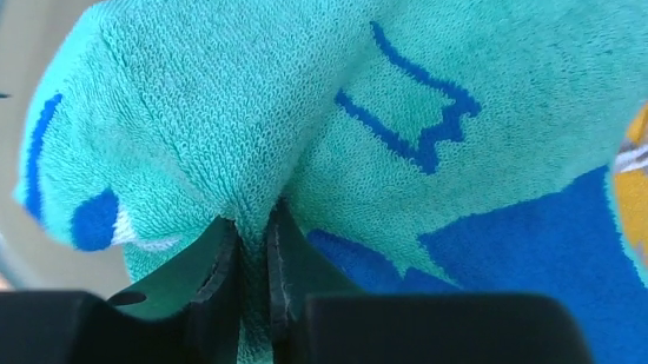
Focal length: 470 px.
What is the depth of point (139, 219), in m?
0.135
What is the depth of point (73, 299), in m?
0.036
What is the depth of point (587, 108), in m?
0.173
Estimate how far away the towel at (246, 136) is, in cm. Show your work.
True size ≈ 21.7 cm
Edges: (25, 136), (621, 136)
Size in pixels = 621 - 25 = 596 px
Distance = focal length · true size / size in pixels = 470 · 21.7 / 596 = 17.1 cm
